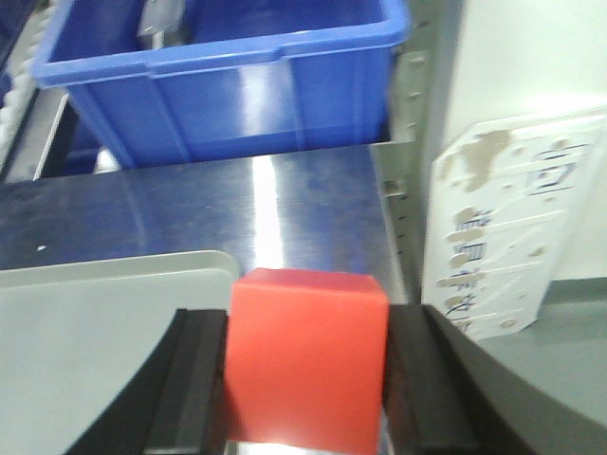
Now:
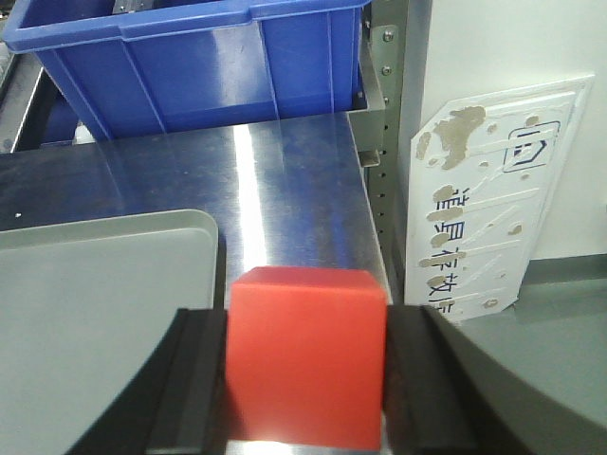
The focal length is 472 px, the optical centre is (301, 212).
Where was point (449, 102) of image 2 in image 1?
[474, 126]
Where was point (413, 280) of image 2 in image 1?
[430, 299]
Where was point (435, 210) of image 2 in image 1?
[456, 232]
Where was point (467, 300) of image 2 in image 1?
[484, 320]
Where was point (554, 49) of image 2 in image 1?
[585, 75]
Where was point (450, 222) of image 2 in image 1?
[471, 243]
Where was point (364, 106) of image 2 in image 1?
[389, 138]
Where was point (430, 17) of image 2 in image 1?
[458, 42]
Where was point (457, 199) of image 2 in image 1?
[478, 221]
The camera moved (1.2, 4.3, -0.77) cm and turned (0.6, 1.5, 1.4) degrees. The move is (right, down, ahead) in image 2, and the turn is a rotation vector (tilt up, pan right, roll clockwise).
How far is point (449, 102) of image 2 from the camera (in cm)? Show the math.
Same point in image 1: (474, 126)
Lens distortion: small
With the camera's turn undone = (474, 126) rotated by (-0.6, -1.5, -1.4) degrees = (458, 128)
Shift in y = 128 − 102 = 26 px
Pixels from centre = 128 − 212 = -84 px
Depth = (focal length × move down − pixels from centre × move ahead) ÷ shift = (472 × 4.3 − (-84) × (-0.77)) ÷ 26 = (2029.6 − 64.68) ÷ 26 = 1964.92 ÷ 26 = 75.6 cm
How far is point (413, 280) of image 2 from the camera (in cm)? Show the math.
Same point in image 1: (430, 299)
Lens distortion: small
With the camera's turn undone = (430, 299) rotated by (-0.6, -1.5, -1.4) degrees = (419, 300)
Shift in y = 300 − 280 = 20 px
Pixels from centre = 300 − 212 = 88 px
Depth = (focal length × move down − pixels from centre × move ahead) ÷ shift = (472 × 4.3 − 88 × (-0.77)) ÷ 20 = (2029.6 − (-67.76)) ÷ 20 = 2097.36 ÷ 20 = 104.9 cm
